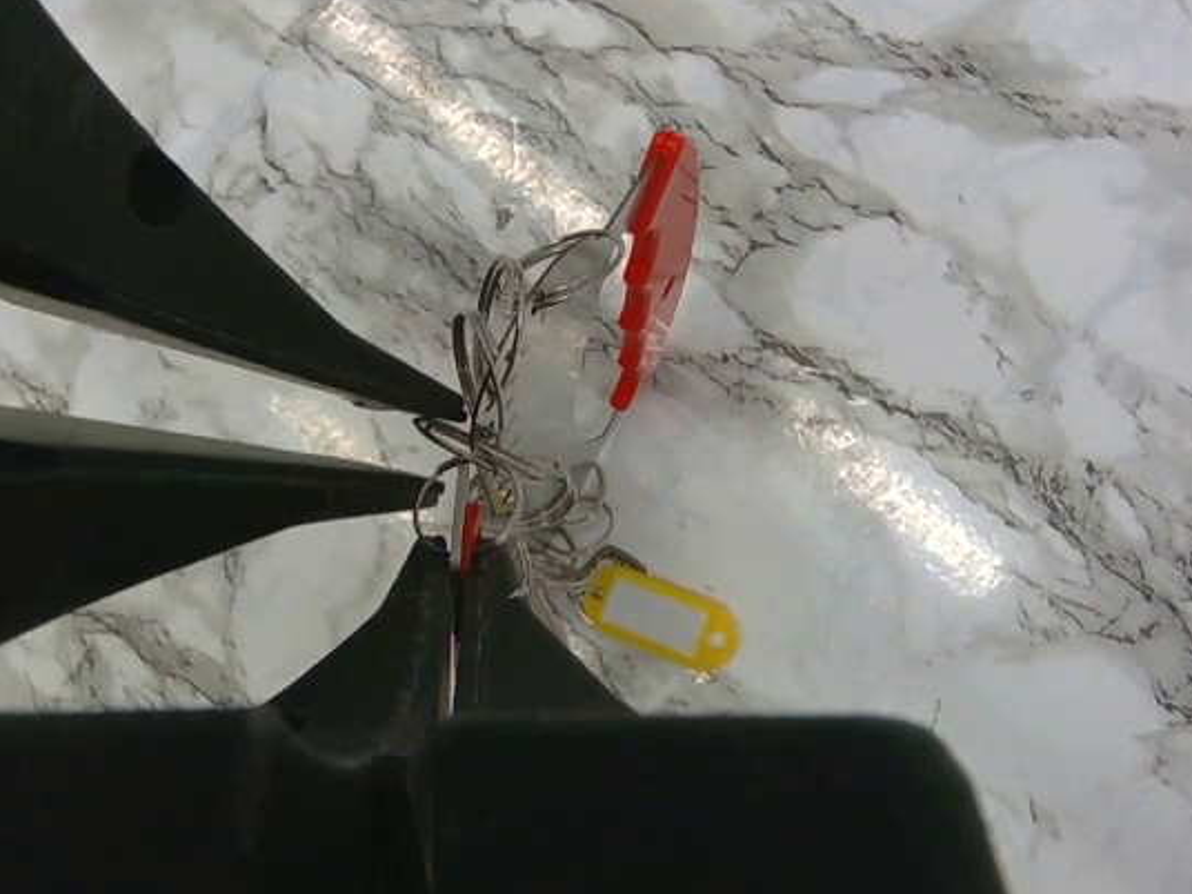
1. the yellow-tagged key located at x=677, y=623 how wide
0.023 metres
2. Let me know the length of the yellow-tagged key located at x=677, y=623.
0.050 metres
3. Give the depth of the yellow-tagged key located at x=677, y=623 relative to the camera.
0.275 metres
